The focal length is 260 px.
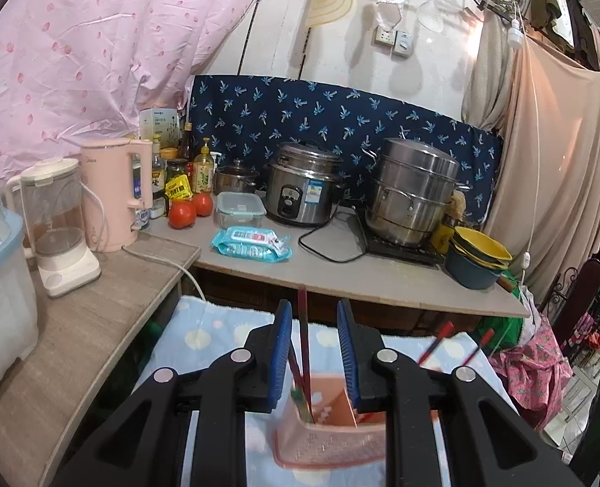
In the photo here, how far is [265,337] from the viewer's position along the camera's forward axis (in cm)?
9.4

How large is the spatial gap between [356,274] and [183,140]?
32.06 inches

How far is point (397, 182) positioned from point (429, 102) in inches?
24.93

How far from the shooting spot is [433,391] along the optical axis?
2.46 inches

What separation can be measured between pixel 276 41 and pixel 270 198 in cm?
77.7

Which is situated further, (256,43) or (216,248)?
(256,43)

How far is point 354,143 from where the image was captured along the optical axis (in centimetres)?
100.6

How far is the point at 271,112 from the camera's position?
3.231 ft

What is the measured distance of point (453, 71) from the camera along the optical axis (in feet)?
2.956

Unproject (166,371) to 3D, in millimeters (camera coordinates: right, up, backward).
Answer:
(-44, -41, -69)

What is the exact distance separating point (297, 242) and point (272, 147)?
509 mm

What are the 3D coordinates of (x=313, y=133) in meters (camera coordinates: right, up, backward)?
(0.051, 0.454, -1.007)

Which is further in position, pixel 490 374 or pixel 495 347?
pixel 495 347

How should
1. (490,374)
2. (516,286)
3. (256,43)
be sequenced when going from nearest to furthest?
(490,374) < (516,286) < (256,43)

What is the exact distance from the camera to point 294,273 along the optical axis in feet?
2.071

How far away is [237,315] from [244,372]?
1.440 ft

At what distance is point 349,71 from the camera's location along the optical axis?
96.8cm

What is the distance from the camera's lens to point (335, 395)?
25.1cm

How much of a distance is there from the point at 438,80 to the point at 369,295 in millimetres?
1085

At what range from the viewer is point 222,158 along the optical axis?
1127mm

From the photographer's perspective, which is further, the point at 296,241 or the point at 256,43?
the point at 256,43

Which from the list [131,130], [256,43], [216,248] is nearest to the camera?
[216,248]

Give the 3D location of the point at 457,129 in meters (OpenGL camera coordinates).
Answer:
(0.699, 0.511, -0.921)
